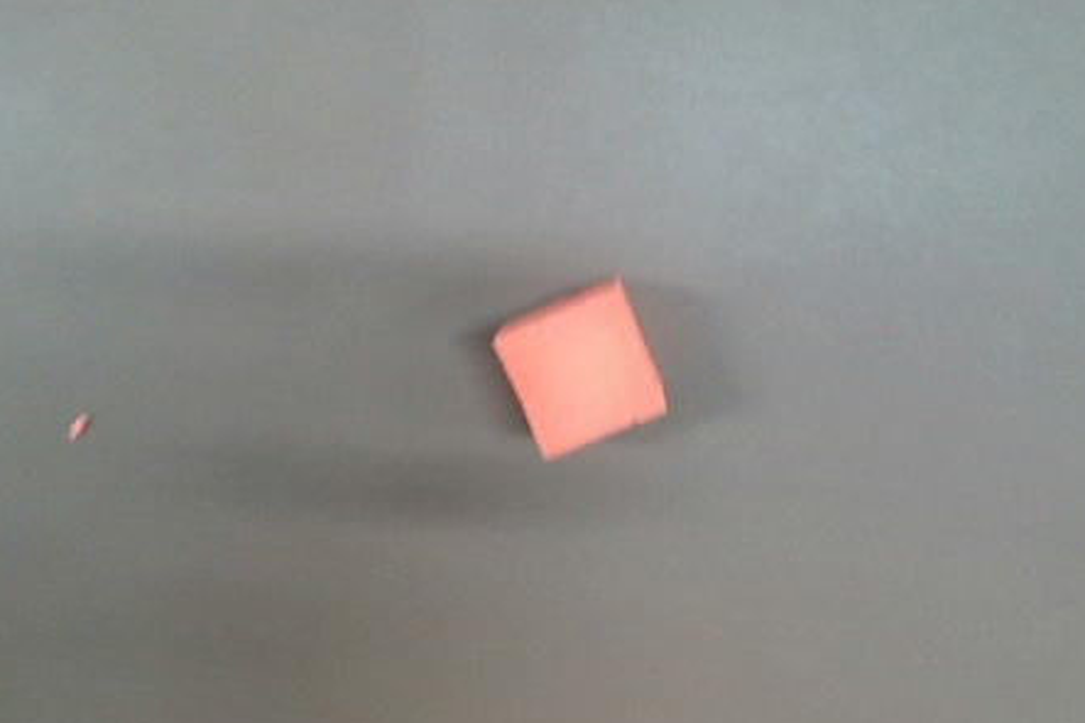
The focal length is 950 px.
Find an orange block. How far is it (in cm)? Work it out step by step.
Location: (579, 368)
Edges: (553, 305), (607, 436)
Apparent span = sqrt((607 - 553)**2 + (436 - 305)**2) = 142 px
True span ~ 6.5 cm
Depth = focal length * true span / apparent span = 950 * 6.5 / 142 = 43.5 cm
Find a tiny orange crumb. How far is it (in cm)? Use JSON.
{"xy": [82, 427], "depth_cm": 50.1}
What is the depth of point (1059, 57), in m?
0.418
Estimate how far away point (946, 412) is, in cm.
47.2
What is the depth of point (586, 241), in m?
0.456
